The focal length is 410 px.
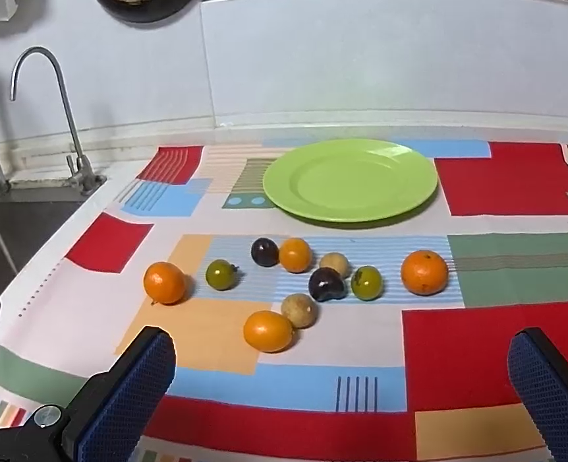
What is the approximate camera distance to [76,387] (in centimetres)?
29.0

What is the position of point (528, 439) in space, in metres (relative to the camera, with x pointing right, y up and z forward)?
(0.154, -0.142, 0.206)

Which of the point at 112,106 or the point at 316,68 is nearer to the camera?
the point at 316,68

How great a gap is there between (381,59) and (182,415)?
507mm

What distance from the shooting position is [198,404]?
0.273 m

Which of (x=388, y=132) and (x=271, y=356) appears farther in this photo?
(x=388, y=132)

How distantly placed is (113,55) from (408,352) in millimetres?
622

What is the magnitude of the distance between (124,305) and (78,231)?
191mm

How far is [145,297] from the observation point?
0.378m

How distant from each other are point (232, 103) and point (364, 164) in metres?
0.230

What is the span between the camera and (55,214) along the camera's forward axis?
24.12 inches

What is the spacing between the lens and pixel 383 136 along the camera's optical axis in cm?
58.1

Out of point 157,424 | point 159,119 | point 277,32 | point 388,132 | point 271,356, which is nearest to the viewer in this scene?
point 157,424

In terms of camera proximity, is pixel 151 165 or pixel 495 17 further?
pixel 151 165

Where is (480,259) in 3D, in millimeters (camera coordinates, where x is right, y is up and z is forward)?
(191, -30, 364)

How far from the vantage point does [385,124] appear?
22.53 inches

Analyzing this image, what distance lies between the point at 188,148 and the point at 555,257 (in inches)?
21.53

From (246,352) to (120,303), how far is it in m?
0.146

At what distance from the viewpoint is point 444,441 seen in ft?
0.729

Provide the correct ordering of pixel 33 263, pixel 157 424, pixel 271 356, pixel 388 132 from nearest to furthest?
pixel 157 424, pixel 271 356, pixel 33 263, pixel 388 132

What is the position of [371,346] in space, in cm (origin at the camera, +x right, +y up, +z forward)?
(6.6, -9.0, 30.1)

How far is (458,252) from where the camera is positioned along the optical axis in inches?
14.84

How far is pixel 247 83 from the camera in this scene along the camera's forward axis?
1.927 ft
